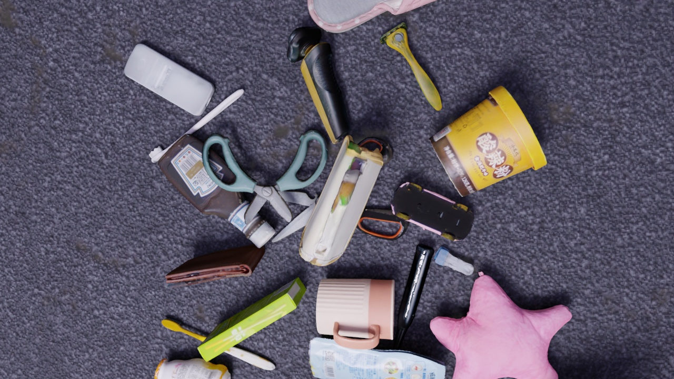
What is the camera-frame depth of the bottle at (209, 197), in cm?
71.2
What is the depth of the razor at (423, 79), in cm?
68.2
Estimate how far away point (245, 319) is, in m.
0.693
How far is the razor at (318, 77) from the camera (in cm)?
69.0
